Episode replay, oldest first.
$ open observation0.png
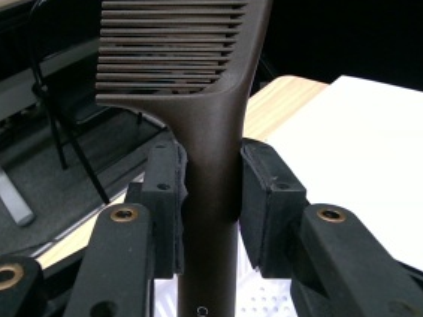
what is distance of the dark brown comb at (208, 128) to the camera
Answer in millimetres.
Roughly 98 millimetres.
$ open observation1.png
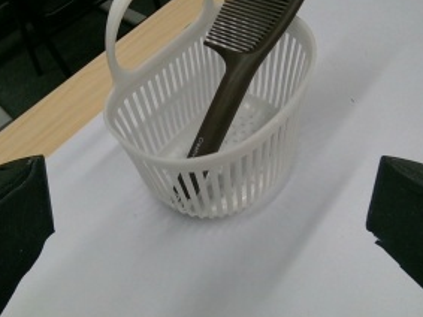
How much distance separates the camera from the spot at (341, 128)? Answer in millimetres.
I'd say 278 millimetres.
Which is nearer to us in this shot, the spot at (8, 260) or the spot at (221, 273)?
the spot at (8, 260)
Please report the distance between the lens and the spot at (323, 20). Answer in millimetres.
That's 362 millimetres.
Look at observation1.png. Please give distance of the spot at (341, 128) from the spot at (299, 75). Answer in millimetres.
Around 76 millimetres, point to point.
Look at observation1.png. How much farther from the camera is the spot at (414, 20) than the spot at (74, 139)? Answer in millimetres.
Roughly 52 millimetres.
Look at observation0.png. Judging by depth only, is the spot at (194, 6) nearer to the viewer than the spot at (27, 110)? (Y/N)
Y
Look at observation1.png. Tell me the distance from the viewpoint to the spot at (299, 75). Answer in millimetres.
I'd estimate 227 millimetres.
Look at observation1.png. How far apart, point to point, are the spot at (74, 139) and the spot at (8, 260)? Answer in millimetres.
About 247 millimetres, straight-line.
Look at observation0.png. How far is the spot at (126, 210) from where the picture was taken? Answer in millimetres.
I'd estimate 74 millimetres.
